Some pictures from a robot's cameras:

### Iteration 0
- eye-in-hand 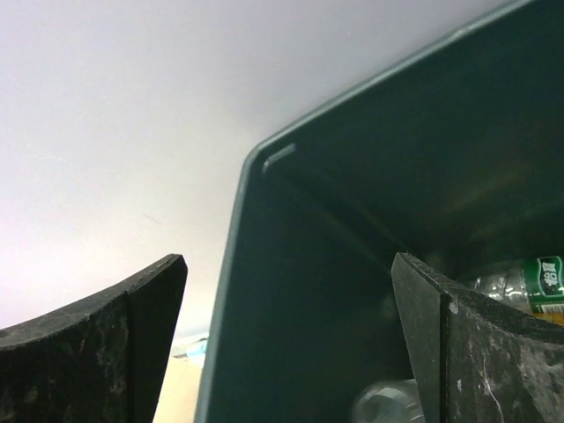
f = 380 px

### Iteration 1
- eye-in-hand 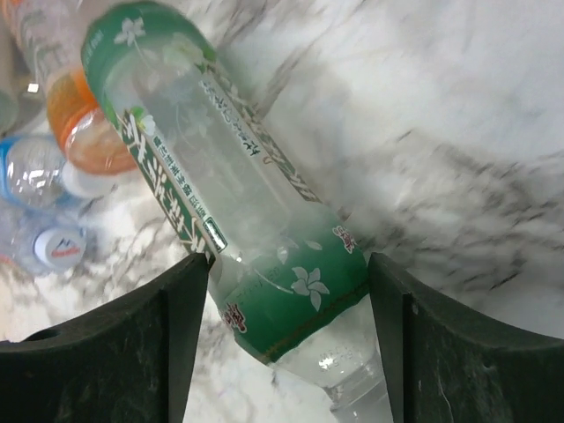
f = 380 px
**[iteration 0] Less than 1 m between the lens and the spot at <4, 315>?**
Yes.

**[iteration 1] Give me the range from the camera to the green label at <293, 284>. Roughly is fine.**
Approx. 0.13 m.

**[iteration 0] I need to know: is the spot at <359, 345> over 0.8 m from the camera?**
No.

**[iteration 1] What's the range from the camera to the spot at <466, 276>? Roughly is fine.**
Approx. 0.15 m.

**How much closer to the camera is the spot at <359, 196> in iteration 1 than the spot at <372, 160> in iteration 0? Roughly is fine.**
0.16 m.

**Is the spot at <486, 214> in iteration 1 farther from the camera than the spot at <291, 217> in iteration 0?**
No.

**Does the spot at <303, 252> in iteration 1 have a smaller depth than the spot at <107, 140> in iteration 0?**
Yes.

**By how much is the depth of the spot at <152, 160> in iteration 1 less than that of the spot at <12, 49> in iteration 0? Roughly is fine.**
0.13 m.

